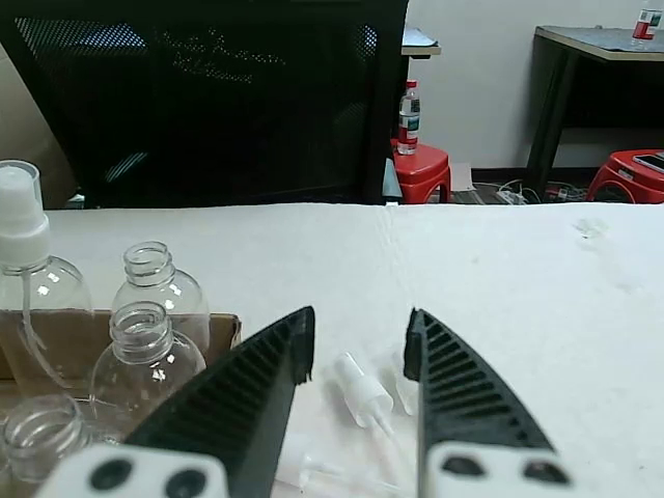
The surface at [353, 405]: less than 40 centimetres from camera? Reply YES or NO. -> YES
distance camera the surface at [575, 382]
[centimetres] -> 28.1 centimetres
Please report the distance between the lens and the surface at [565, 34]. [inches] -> 55.1 inches
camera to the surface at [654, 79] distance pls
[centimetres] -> 146.9 centimetres
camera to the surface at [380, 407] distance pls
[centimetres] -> 25.7 centimetres
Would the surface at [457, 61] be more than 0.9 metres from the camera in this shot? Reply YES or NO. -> YES
